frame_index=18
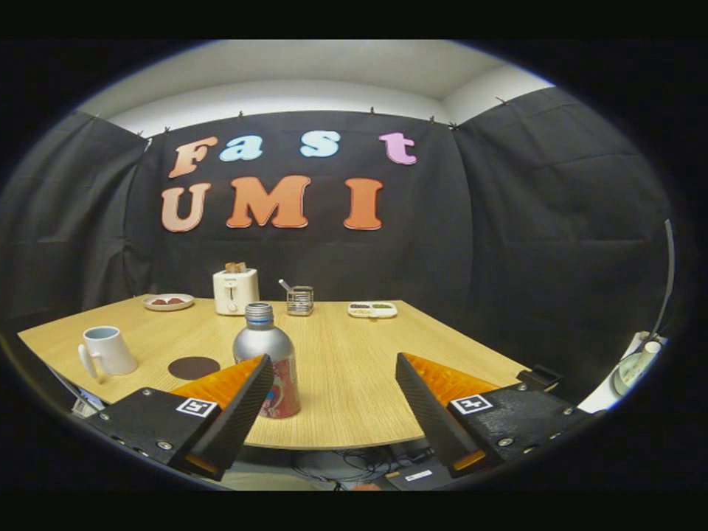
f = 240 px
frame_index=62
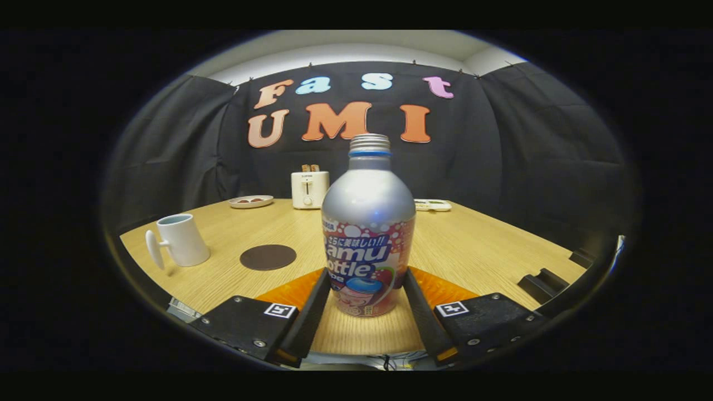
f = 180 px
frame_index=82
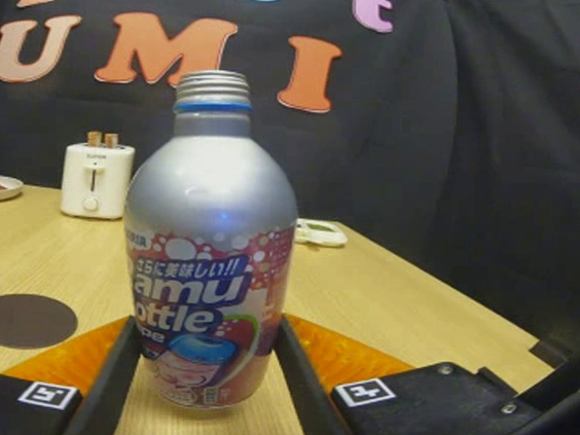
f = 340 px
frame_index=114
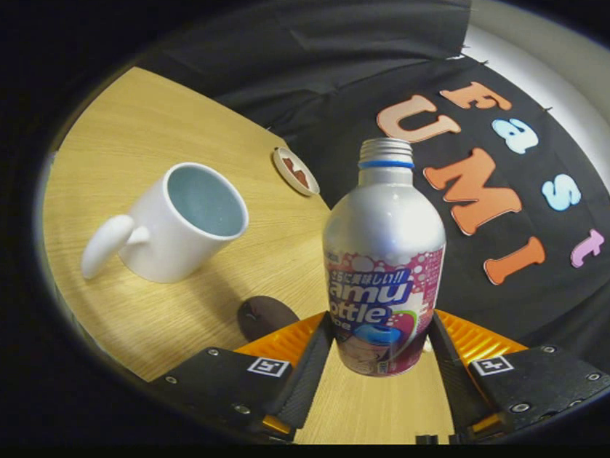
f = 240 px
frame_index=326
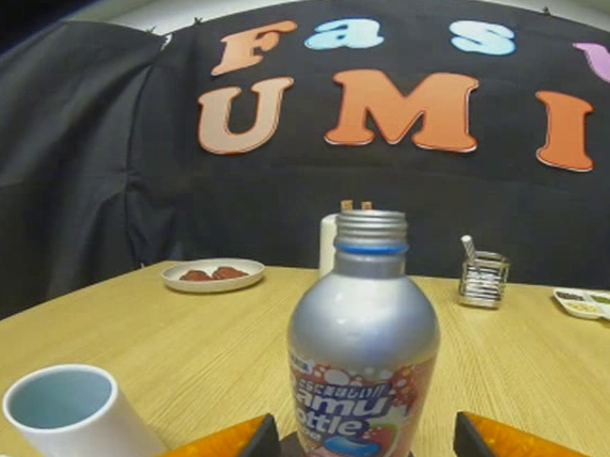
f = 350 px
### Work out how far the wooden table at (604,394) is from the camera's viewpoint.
Maybe 0.218 meters.

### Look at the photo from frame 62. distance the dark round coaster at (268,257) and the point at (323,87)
Roughly 1.029 meters.

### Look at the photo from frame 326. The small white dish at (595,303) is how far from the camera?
The camera is 0.461 meters from the small white dish at (595,303).

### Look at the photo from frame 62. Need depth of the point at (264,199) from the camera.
The camera is 0.784 meters from the point at (264,199).

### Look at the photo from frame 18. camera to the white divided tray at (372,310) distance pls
That's 0.753 meters.

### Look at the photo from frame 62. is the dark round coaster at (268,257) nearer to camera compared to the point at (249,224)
Yep

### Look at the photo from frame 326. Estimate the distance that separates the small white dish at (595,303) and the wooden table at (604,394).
Best guess: 0.331 meters.

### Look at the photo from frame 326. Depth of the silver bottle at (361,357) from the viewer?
The depth is 0.127 meters.

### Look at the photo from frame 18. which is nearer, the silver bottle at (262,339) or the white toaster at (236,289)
Closer: the silver bottle

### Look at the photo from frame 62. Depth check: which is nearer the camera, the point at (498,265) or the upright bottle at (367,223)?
The upright bottle at (367,223) is closer to the camera.

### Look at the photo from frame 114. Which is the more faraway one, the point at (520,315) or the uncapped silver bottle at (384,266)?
The farther one is the point at (520,315).

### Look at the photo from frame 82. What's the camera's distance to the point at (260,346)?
Roughly 0.129 meters.

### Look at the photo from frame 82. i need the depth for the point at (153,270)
Maybe 0.105 meters.

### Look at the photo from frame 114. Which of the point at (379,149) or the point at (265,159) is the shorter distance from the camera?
It looks like the point at (379,149) is nearer.

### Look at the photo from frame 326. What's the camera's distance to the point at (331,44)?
Estimated at 0.839 meters.

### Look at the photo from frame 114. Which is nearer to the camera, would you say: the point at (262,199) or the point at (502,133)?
The point at (262,199).

